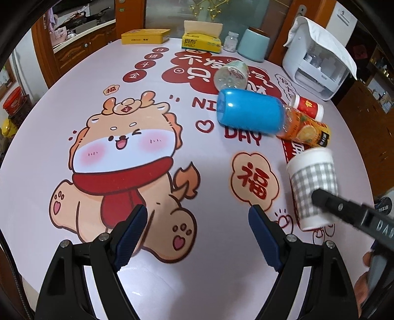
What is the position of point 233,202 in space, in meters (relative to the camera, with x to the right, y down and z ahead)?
(0.046, 0.043, 0.181)

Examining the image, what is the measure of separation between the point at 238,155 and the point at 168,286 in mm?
196

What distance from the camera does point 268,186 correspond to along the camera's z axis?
0.199m

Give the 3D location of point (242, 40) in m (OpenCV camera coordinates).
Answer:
(0.177, -0.486, 0.408)

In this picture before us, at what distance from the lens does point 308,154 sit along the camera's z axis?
0.459ft

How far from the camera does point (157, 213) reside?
161 millimetres

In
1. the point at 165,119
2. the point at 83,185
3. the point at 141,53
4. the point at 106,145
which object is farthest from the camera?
the point at 141,53

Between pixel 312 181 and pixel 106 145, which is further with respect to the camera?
pixel 106 145

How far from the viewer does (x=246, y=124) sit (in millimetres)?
216

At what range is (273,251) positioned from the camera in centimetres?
6.6

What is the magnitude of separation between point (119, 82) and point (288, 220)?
1.338 feet

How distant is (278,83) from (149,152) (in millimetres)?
464

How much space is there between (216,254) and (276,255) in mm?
103

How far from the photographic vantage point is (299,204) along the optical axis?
0.142 metres

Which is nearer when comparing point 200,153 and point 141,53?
point 200,153

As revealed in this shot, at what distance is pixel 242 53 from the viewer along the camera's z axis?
1.451 ft

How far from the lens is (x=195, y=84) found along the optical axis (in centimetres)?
28.8
